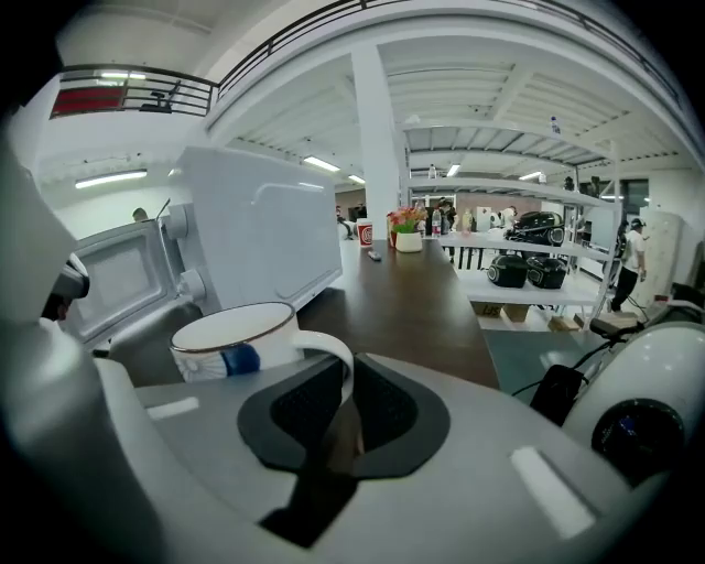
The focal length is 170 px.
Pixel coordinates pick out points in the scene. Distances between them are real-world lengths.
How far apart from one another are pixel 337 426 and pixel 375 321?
15.7 centimetres

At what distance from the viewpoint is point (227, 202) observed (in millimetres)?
143

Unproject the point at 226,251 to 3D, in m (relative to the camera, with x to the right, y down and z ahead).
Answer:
(-0.132, -0.028, 0.150)

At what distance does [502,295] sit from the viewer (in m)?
1.022

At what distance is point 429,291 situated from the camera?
0.322m

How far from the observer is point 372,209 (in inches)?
43.26

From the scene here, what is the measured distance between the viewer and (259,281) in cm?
19.3

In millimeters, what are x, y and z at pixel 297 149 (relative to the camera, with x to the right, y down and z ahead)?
(-1121, -2688, 2883)

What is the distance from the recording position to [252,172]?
16.4 centimetres

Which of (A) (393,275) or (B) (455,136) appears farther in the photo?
(B) (455,136)

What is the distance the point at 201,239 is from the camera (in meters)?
0.124

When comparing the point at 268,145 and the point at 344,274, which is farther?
the point at 268,145

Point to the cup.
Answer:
(232, 339)

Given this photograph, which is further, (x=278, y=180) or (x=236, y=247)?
(x=278, y=180)

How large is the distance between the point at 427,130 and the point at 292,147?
3013 mm

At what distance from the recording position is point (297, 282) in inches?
10.36

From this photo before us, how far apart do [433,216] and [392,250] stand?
0.659 m

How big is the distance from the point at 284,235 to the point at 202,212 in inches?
4.59
